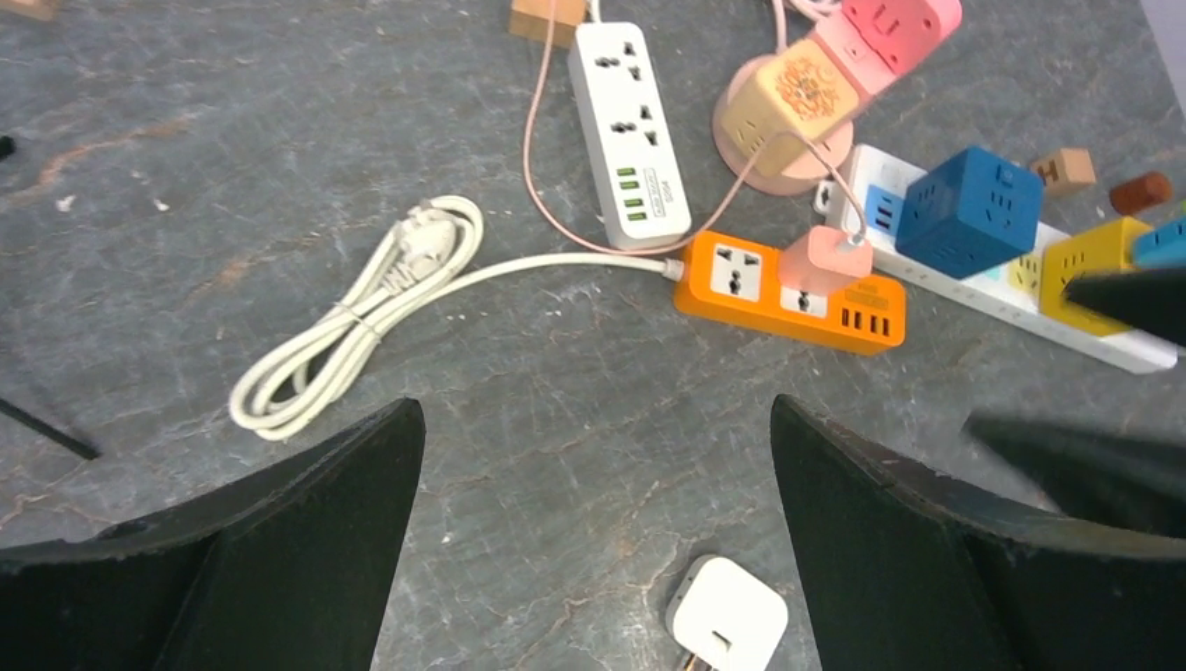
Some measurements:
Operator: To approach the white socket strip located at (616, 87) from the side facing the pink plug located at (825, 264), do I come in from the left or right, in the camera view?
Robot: Right.
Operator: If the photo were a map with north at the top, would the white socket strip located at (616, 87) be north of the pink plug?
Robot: Yes.
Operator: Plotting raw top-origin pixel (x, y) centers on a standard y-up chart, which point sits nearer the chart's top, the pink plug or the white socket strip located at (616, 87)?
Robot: The pink plug.
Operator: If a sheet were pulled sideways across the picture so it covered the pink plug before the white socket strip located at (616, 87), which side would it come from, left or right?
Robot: Right.
